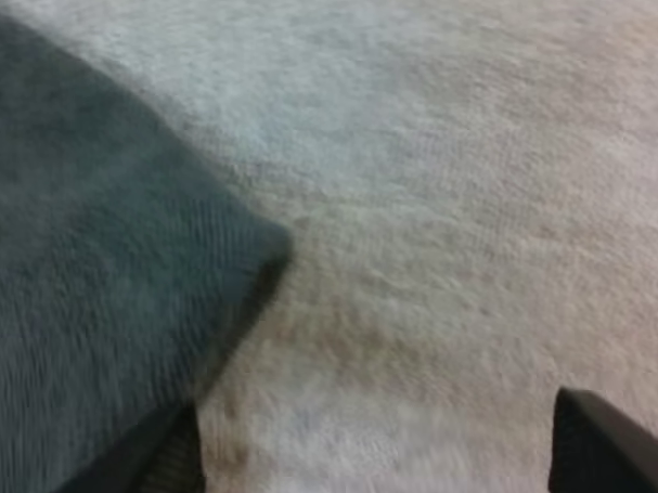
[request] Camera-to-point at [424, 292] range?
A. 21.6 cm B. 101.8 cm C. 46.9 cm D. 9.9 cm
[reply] A
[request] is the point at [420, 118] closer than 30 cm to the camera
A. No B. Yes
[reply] B
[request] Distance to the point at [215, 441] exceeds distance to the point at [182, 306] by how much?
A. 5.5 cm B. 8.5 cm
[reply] A
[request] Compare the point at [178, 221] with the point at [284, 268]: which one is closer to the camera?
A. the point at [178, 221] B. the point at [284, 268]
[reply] A
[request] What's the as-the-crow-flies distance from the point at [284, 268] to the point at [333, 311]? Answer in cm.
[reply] 2.1 cm
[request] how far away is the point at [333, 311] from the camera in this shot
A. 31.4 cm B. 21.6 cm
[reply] B
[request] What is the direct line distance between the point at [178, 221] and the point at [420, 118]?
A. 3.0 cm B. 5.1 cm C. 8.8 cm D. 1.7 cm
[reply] C
